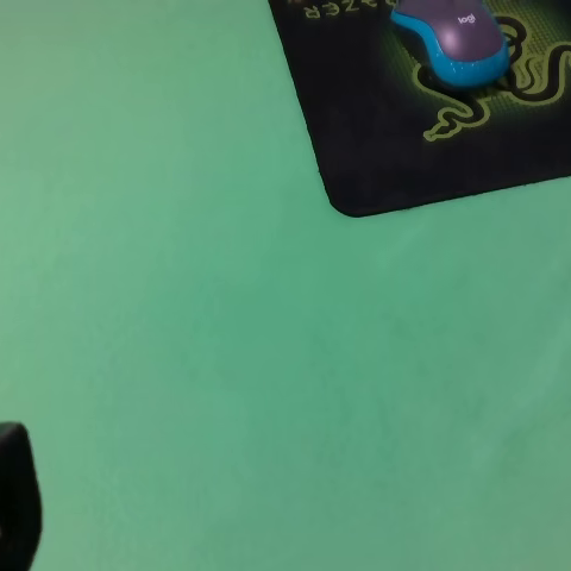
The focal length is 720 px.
**Question:** how much to move the arm left or right and up or down so it lines up with the mouse
Give it in inches.
**Answer:** Right: 3.8 inches, then up: 1.6 inches

**Question:** Would the hand remain short of the mouse following a 30 inches forward move along its axis? (Y/N)
**Answer:** N

